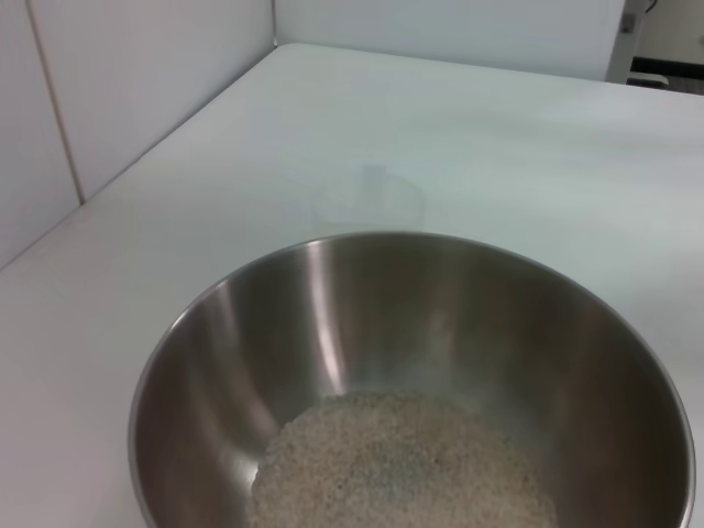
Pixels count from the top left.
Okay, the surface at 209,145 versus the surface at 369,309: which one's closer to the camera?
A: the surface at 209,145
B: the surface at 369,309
B: the surface at 369,309
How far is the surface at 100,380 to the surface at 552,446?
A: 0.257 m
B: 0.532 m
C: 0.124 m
A: 0.257 m
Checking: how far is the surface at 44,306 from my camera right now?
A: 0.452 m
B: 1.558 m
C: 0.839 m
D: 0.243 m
A: 0.452 m
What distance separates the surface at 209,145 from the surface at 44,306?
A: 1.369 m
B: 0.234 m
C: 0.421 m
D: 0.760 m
B: 0.234 m
